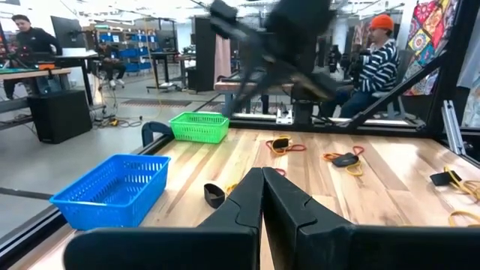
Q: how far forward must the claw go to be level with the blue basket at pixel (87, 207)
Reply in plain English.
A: The blue basket at pixel (87, 207) is 16.2 centimetres ahead.
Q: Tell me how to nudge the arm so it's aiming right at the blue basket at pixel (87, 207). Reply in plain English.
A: Slide 20.9 centimetres to the left and 13.5 centimetres down.
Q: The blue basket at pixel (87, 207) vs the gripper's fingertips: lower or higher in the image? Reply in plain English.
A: The blue basket at pixel (87, 207) is lower in the image.
